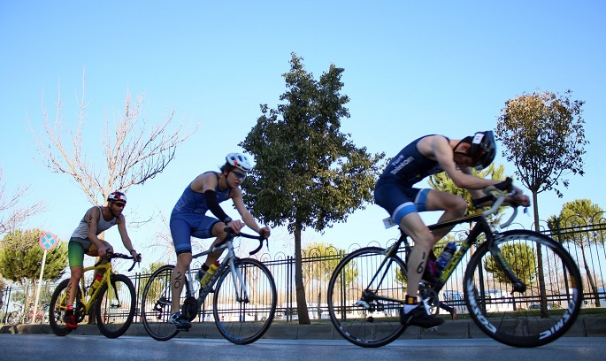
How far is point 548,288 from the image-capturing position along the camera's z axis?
9266 millimetres

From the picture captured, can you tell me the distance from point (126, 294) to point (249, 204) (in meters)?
11.6

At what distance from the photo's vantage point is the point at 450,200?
4457mm

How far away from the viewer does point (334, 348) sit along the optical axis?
14.9ft

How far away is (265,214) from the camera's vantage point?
1847 centimetres

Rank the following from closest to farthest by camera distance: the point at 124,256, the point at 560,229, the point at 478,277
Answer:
the point at 478,277
the point at 124,256
the point at 560,229

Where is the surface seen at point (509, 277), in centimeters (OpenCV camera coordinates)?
(160, 75, 406)

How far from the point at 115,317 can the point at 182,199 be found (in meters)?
2.51

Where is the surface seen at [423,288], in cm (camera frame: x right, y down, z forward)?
(97, 87, 422)

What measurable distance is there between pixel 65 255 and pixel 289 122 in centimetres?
2799

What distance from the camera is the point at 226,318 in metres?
6.29

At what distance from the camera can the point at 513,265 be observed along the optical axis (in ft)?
13.1

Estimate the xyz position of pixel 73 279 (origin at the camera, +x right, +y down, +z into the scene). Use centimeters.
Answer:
(-329, 142, 754)

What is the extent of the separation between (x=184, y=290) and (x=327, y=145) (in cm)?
1315

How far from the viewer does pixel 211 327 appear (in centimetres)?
1157

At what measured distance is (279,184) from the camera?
18.0m

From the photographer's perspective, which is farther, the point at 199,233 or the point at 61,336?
the point at 61,336

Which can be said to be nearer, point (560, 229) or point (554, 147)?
point (560, 229)

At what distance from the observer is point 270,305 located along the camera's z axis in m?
5.46

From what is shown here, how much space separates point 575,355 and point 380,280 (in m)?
2.11

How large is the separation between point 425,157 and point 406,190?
384 mm

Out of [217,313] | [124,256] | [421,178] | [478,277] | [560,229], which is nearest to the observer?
[478,277]

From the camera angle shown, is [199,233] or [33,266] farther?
[33,266]
